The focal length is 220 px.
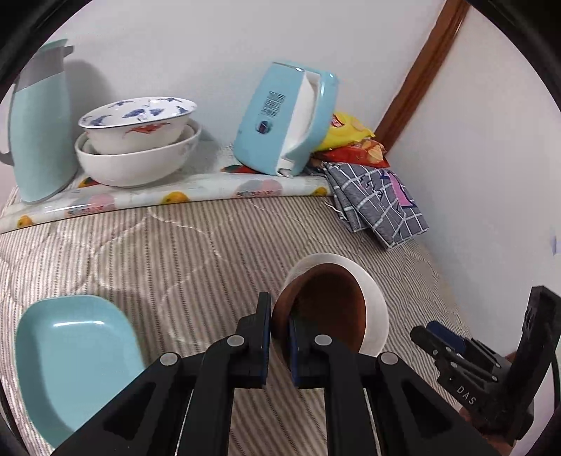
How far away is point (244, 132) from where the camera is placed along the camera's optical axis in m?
0.33

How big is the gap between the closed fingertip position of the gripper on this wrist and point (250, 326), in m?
0.04

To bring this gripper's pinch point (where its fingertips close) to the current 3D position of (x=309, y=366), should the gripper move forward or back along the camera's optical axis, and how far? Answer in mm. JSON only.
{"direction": "back", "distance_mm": 64}

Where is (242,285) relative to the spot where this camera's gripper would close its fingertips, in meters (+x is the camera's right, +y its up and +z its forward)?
(-0.039, -0.011, 0.104)

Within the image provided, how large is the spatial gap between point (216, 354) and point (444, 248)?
25.84 inches

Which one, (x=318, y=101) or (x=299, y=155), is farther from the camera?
(x=299, y=155)

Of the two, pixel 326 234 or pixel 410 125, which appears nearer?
pixel 326 234

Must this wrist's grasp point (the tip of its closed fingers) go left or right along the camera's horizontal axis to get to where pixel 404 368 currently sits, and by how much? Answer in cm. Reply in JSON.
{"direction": "right", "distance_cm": 4.4}

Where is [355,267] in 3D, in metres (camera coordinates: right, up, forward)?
(0.088, -0.027, 0.231)

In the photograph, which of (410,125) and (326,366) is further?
(410,125)

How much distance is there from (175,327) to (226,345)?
14.0cm

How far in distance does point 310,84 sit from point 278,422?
1.380 ft

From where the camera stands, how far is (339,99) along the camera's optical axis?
45.0 cm

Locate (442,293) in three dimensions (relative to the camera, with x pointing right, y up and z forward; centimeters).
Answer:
(37.8, -11.3, 37.8)

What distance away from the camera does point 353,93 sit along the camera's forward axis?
44.6 centimetres

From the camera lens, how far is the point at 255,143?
1.084ft

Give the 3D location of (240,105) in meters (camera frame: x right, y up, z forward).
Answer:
(-0.075, 0.282, 0.370)

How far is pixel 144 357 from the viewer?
0.15 metres

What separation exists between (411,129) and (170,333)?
774 mm

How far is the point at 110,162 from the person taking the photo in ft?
0.57

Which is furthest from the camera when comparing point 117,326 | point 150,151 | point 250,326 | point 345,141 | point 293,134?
point 345,141

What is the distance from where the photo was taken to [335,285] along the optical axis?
0.13 meters

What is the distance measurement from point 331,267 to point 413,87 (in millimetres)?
695

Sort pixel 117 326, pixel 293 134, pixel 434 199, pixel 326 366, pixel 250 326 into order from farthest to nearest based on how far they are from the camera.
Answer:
1. pixel 434 199
2. pixel 293 134
3. pixel 117 326
4. pixel 250 326
5. pixel 326 366

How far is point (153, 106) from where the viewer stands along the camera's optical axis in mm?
270

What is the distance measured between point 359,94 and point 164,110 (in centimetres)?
48.7

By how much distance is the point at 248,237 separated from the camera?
279 mm
